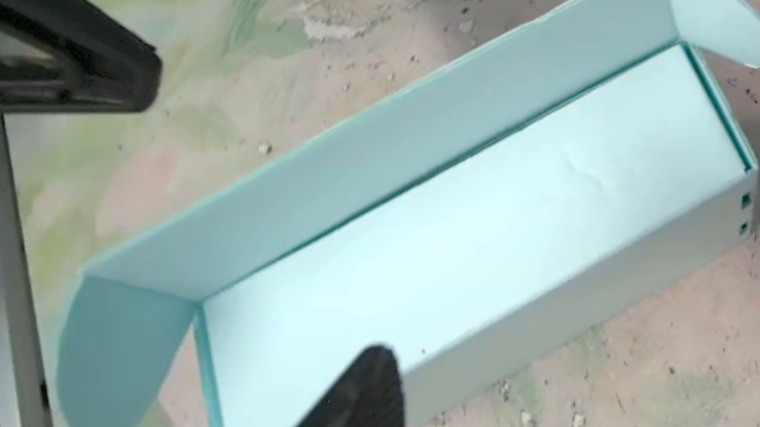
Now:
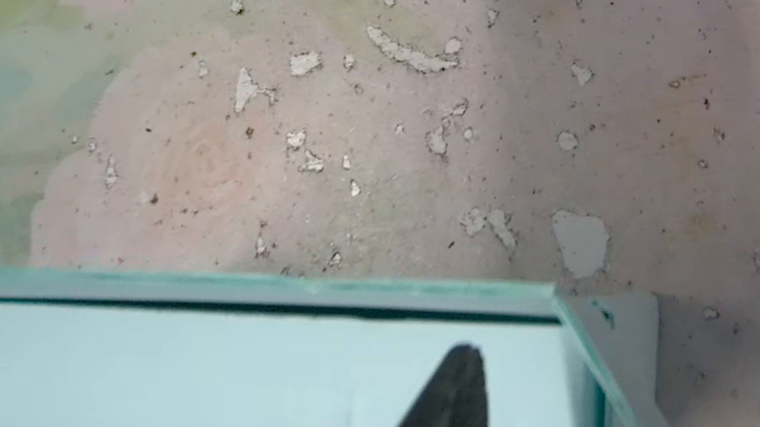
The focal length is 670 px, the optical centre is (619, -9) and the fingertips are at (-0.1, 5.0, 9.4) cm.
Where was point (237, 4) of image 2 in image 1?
[263, 146]
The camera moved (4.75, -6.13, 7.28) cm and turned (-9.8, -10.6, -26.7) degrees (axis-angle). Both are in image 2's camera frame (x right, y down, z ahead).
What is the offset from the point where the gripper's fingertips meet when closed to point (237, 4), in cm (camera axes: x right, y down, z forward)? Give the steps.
In image 1: (263, 146)
Lens distortion: small
Without the rotation = (263, 146) rotated by (9.8, 10.6, 26.7) degrees = (404, -109)
Parallax in x = 404 - 237 = 167 px
Pixels from centre = 404 - 619 = -215 px
Depth = (focal length * move right - pixels from centre * move ahead) / parallax = (670 * 4.75 - (-215) * 7.28) / 167 = (3182.5 - (-1565.2)) / 167 = 4747.7 / 167 = 28.4 cm
Right of the camera = (x - centre x) * depth / focal length = (237 - 619) * 28.4 / 670 = -16.2 cm
Down from the camera = (y - centre y) * depth / focal length = (4 - (-9)) * 28.4 / 670 = 0.6 cm
From the fingertips = (right, down, depth) - fingertips = (-16.2, 0.6, 28.4) - (-0.1, 5.0, 9.4) = (-16.1, -4.4, 19.0) cm
Between the fingers? no
